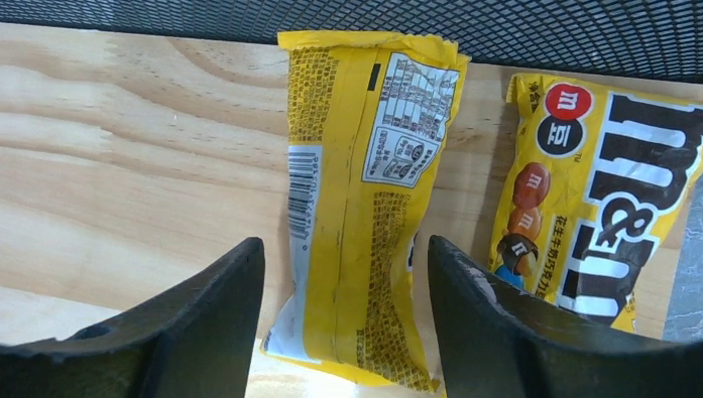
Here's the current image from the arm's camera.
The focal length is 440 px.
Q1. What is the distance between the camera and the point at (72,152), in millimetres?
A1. I'd estimate 180 millimetres.

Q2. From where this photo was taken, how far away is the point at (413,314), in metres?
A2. Somewhere near 0.150 metres.

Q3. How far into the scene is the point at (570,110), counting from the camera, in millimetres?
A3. Its depth is about 127 millimetres.

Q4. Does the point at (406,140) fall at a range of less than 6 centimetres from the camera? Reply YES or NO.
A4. NO

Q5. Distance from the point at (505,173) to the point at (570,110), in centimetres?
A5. Best guess: 3.2 centimetres.

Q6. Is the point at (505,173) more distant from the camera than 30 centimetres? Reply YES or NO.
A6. NO

